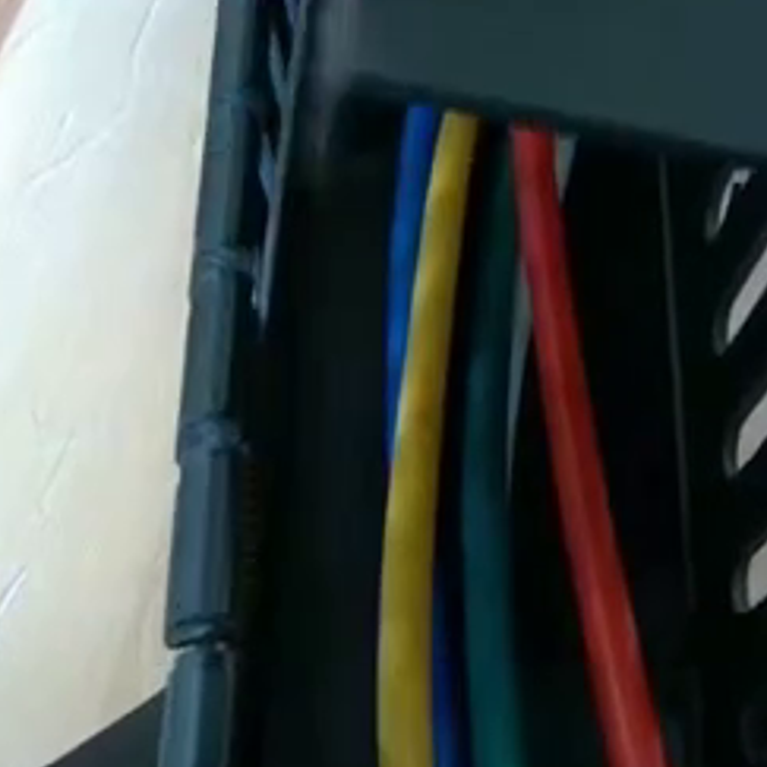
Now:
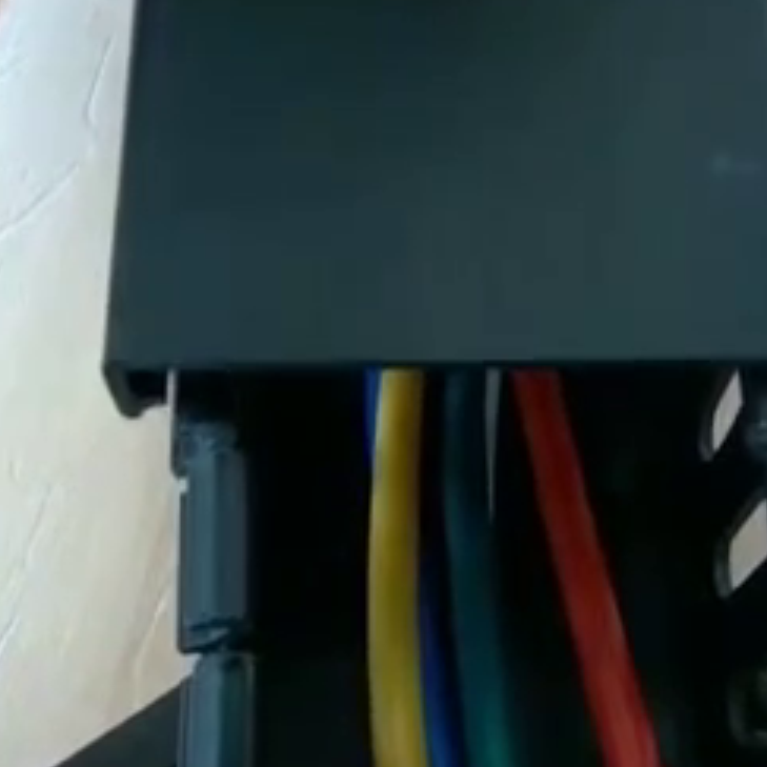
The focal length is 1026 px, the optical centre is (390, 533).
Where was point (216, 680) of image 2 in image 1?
on the gripper
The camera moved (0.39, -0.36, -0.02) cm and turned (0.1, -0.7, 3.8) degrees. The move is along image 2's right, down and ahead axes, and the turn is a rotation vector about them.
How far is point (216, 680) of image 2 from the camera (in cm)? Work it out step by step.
Same point in image 1: it moves with the camera, so can't triangulate
Estimated depth ≈ 7.6 cm
